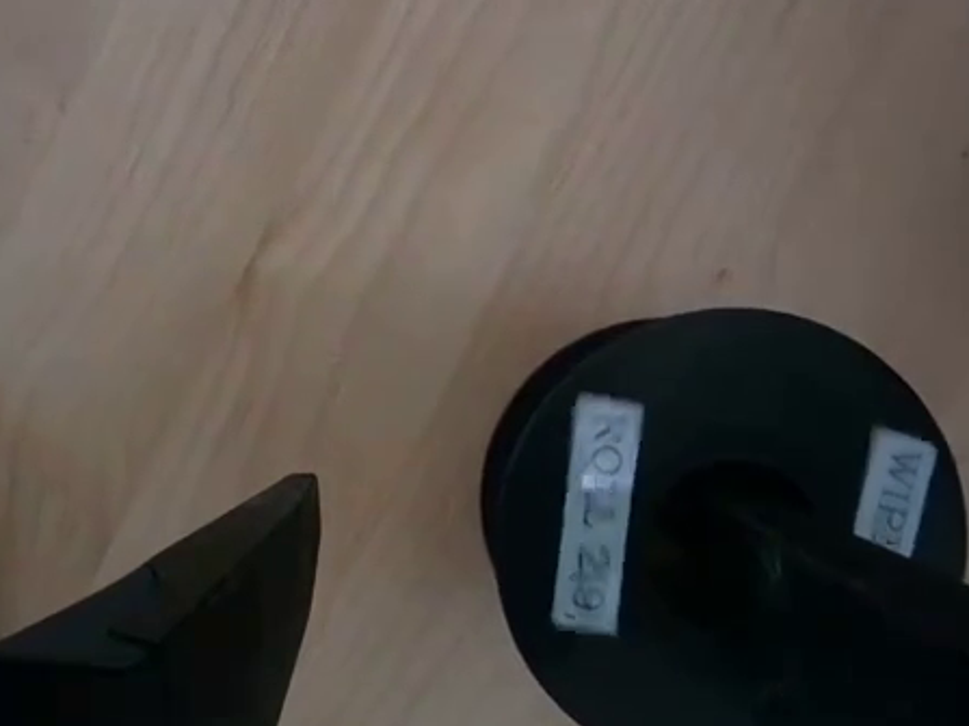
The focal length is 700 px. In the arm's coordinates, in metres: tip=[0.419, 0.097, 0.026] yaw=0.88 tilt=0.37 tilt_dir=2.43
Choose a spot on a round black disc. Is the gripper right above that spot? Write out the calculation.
Round black disc: at (721, 530)
Where the gripper would land: (506, 509)
Error right in the image ≈ 0.028 m
Error up in the image ≈ 0.000 m
Image right, in the arm's axes = (cos(yaw), sin(yaw)) = (cos(0.88), sin(0.88)) = (0.637, 0.771)
Image up, in the arm's axes = (-sin(yaw), cos(yaw)) = (-0.771, 0.637)
Move = error right · image right + error up · image up = 0.028 · (0.637, 0.771) + 0.000 · (-0.771, 0.637) = (0.018, 0.022) m
Goal = tip + move = (0.419, 0.097) + (0.018, 0.022) = (0.437, 0.119) m
Distance to move = √(0.018² + 0.022²) = 0.028 m
Lined up (within 0.02 m)? 0.028 ≥ 0.02, so no
